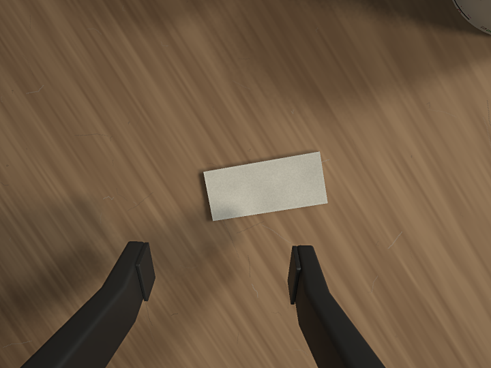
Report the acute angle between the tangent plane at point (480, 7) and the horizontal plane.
82 degrees.

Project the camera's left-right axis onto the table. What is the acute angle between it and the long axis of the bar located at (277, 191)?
10 degrees.

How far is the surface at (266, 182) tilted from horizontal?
0 degrees.

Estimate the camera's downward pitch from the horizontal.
81 degrees.

